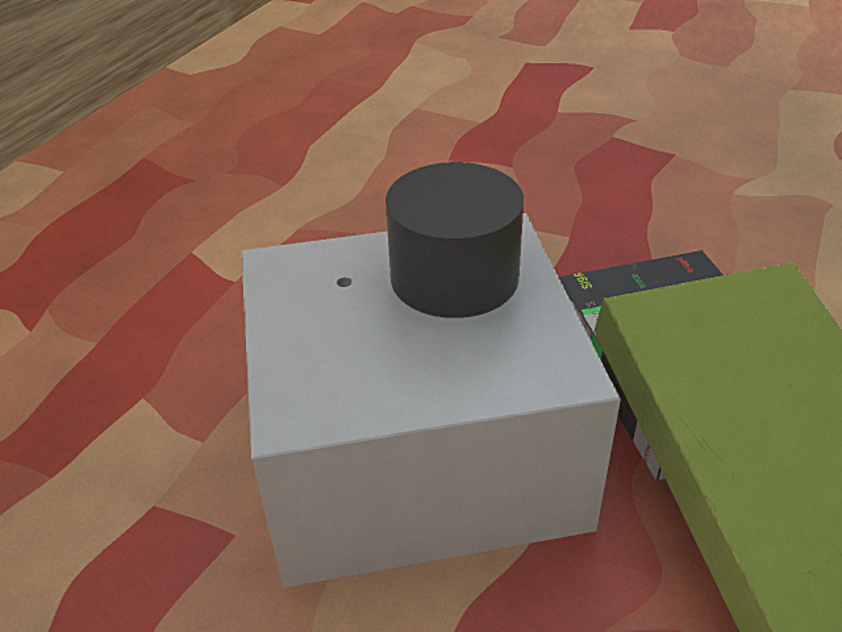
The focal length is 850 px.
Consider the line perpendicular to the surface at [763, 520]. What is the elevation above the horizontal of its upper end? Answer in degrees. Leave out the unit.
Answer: 79
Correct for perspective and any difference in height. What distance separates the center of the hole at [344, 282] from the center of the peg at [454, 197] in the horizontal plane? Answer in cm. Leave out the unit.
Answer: 3.6
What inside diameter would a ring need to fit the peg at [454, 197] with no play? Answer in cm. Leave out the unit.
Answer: 4.2
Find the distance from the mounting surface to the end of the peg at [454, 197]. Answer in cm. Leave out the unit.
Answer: 3.0
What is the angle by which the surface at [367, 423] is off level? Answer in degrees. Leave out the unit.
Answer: 0
